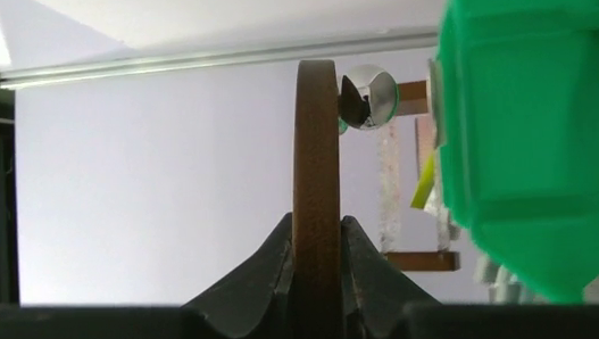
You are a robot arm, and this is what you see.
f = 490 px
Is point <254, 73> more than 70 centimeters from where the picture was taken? Yes.
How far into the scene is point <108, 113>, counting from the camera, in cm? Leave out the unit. 98.6
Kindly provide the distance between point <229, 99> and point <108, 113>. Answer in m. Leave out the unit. 0.250
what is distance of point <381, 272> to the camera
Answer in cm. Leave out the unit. 9.4
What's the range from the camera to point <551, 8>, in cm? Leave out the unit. 23.3
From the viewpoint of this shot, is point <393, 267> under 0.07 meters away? No.
